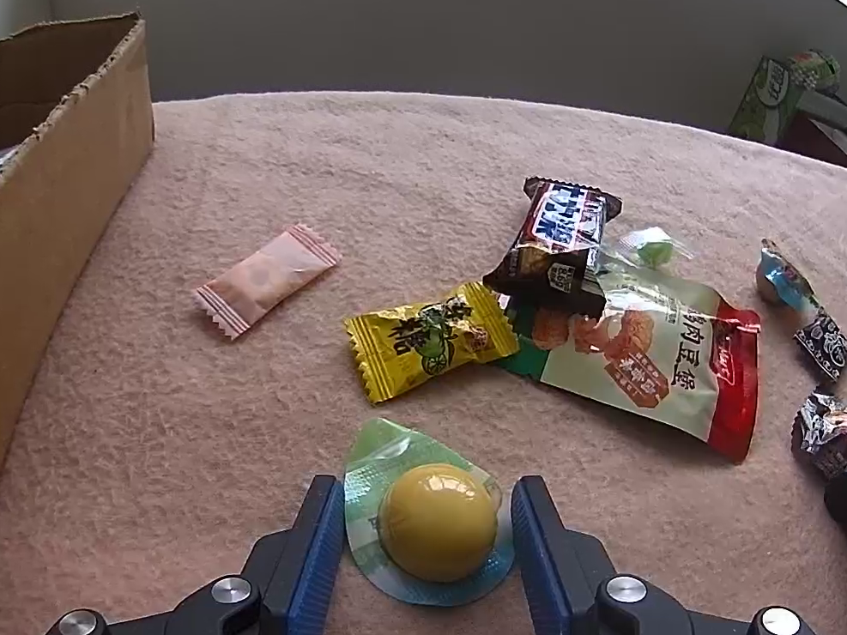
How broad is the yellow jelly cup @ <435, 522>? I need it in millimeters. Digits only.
27
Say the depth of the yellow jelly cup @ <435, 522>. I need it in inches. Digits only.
4
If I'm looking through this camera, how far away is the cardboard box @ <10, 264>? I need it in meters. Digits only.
0.10
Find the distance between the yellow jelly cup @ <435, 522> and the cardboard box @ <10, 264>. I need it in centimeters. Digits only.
12
